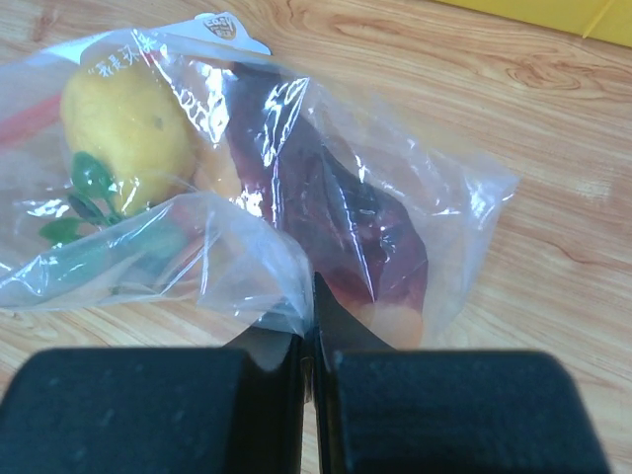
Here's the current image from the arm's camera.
> What's the straight distance from the yellow fruit at (123,118) over to the bag at (179,167) in meters?
0.04m
> how long is the thing, the yellow fruit at (123,118)
Give it in meters.
0.08m
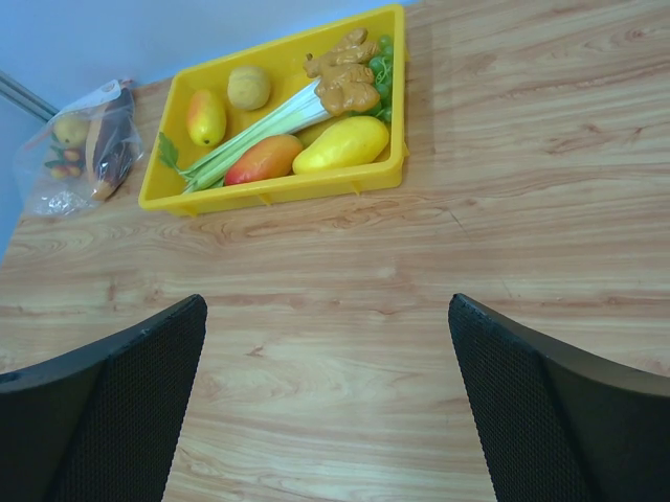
> What's the straight distance from the bag at (68,169) over to the yellow fruit at (205,119) in meters?
0.33m
